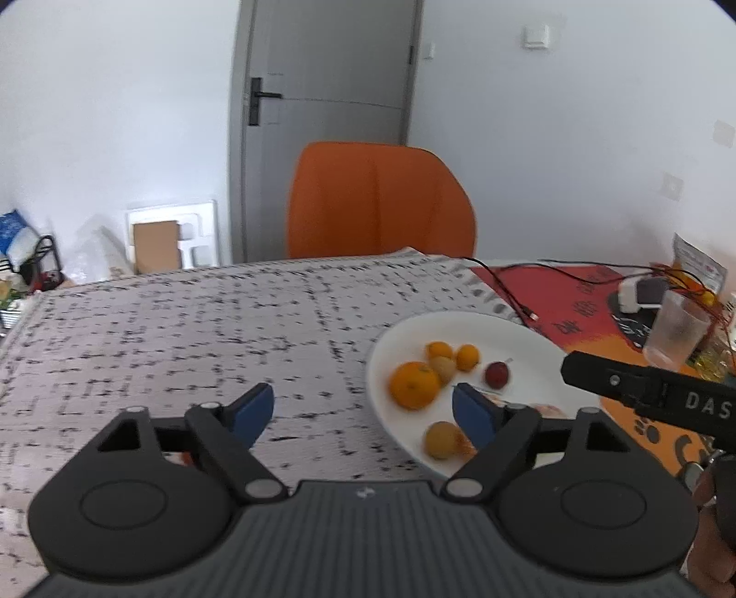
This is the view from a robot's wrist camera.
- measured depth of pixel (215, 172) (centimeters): 140
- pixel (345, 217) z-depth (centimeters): 72
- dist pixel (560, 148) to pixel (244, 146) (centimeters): 130
